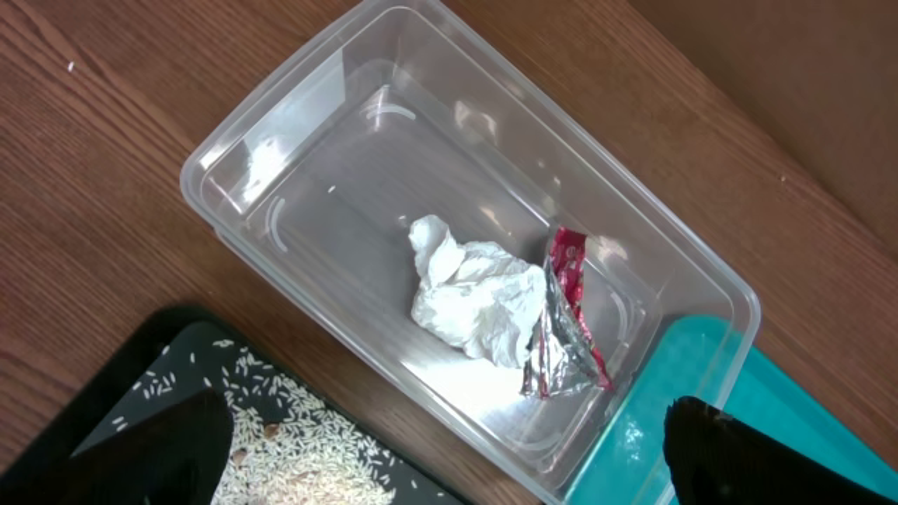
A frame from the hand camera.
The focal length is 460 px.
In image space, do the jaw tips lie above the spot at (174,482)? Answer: yes
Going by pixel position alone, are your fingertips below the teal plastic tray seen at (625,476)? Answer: no
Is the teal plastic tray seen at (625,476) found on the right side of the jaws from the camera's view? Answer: yes
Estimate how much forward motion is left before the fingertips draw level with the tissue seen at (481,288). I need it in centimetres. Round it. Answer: approximately 20 centimetres
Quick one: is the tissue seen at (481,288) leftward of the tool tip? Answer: no
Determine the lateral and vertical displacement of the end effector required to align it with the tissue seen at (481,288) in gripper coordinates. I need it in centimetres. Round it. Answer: 2 centimetres to the right / 9 centimetres down
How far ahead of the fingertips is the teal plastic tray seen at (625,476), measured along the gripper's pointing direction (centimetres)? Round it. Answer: approximately 17 centimetres
